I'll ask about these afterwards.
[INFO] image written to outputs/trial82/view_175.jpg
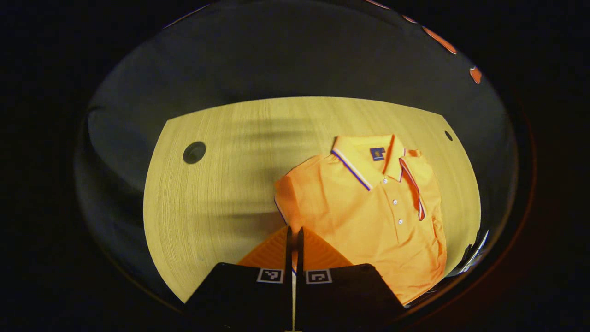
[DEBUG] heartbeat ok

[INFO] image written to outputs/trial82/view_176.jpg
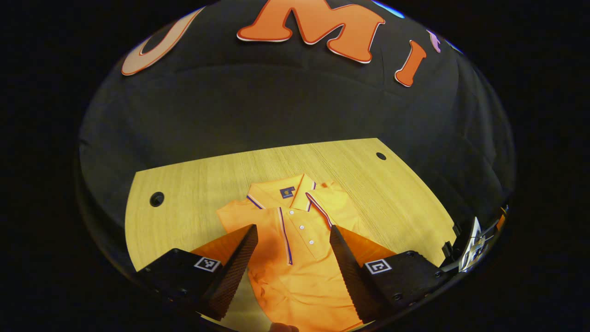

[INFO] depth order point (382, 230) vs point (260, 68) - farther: point (382, 230)
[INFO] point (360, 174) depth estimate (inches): 19
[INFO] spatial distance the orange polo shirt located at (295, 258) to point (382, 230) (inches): 10
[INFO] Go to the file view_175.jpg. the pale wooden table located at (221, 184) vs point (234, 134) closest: pale wooden table located at (221, 184)
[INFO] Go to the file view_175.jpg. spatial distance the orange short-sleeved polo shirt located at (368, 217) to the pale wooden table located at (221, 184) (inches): 10
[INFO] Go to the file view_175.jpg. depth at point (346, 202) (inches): 8
